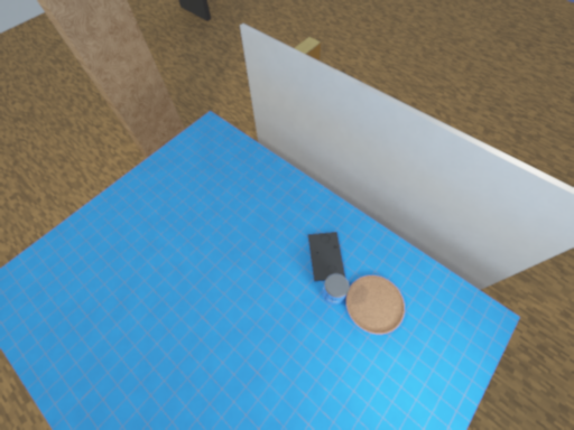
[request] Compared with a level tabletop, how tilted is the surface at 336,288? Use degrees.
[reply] 0
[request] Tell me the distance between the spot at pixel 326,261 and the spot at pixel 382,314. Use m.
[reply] 0.245
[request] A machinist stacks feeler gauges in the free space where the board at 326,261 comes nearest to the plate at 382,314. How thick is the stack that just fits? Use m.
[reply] 0.031
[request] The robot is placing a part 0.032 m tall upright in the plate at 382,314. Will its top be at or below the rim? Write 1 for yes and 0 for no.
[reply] 0
